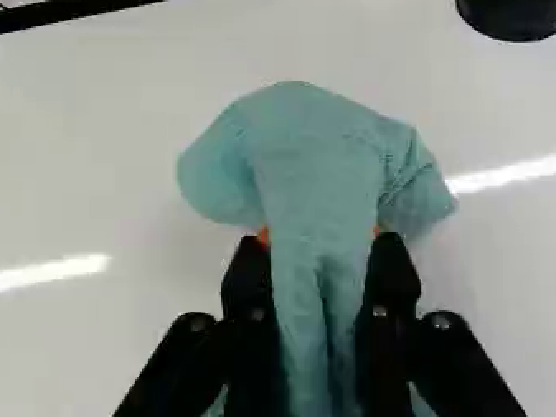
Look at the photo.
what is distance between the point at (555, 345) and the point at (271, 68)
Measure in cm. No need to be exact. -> approx. 25cm
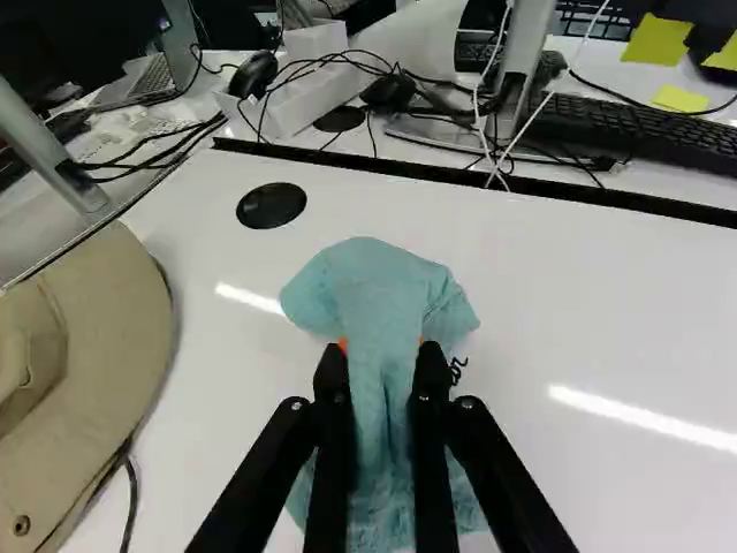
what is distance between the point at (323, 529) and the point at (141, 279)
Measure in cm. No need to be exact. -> approx. 27cm
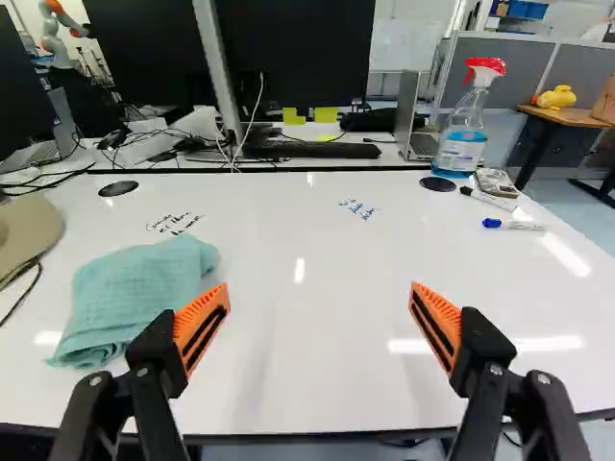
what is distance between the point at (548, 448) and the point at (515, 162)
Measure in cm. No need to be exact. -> approx. 364cm
